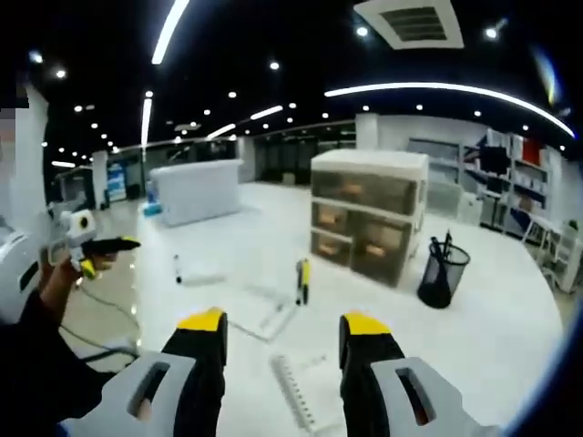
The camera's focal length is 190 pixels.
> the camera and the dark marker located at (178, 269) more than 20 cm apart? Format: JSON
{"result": true}
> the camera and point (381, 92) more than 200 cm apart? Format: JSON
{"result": true}
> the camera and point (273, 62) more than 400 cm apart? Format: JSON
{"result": false}
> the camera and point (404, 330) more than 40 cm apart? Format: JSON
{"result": false}
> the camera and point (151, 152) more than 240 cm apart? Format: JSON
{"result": true}
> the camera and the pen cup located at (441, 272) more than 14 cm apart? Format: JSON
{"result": true}
